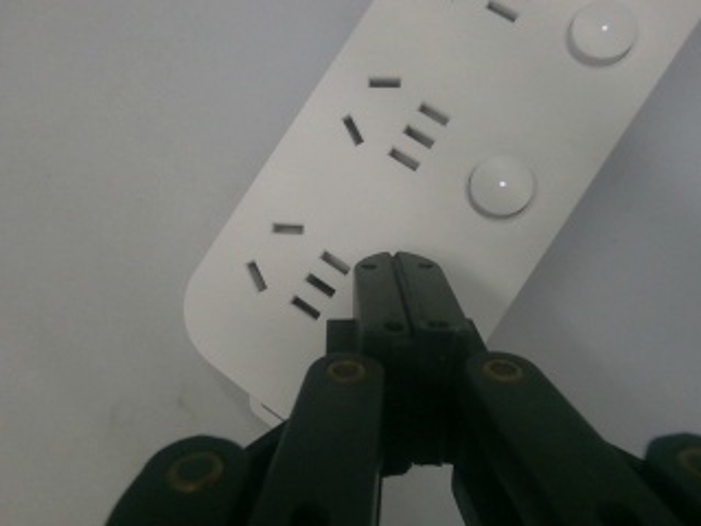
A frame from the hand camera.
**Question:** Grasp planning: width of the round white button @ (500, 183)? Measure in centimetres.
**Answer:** Approx. 1.4 cm

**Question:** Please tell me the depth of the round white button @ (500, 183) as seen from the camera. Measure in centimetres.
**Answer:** Approx. 10.8 cm

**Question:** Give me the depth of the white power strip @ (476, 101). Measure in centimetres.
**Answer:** Approx. 11.1 cm

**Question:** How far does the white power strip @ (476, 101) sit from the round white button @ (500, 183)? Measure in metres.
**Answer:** Approx. 0.020 m

